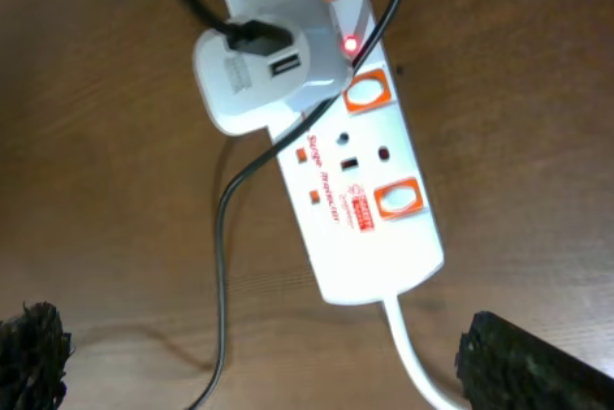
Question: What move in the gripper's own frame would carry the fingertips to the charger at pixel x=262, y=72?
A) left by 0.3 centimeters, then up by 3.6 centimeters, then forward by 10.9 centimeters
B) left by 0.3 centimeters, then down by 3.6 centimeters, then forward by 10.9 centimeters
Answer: A) left by 0.3 centimeters, then up by 3.6 centimeters, then forward by 10.9 centimeters

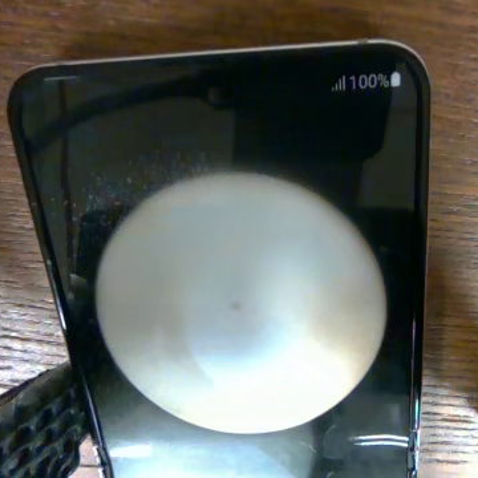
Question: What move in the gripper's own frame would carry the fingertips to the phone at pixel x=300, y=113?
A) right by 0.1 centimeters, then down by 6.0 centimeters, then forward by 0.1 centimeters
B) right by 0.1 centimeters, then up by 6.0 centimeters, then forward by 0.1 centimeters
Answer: B) right by 0.1 centimeters, then up by 6.0 centimeters, then forward by 0.1 centimeters

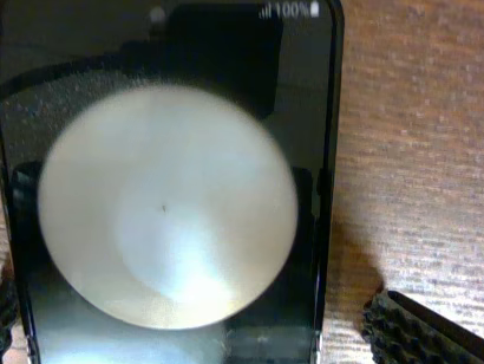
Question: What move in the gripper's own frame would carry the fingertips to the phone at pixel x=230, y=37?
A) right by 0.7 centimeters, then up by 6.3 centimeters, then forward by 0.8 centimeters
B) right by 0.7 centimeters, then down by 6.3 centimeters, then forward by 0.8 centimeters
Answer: A) right by 0.7 centimeters, then up by 6.3 centimeters, then forward by 0.8 centimeters

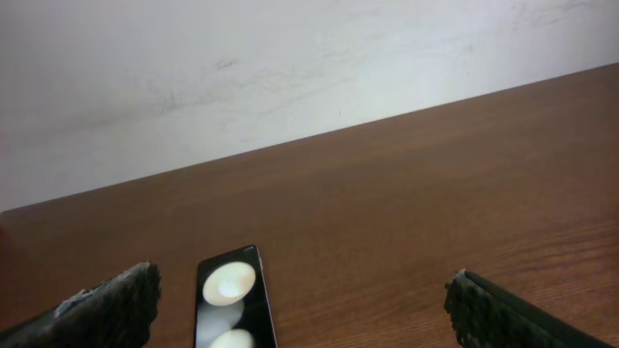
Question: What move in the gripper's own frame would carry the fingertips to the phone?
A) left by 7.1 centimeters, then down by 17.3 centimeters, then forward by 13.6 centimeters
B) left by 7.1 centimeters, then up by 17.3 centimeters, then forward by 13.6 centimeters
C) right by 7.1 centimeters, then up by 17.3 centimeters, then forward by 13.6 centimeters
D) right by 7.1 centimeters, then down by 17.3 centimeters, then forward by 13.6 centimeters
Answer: A) left by 7.1 centimeters, then down by 17.3 centimeters, then forward by 13.6 centimeters

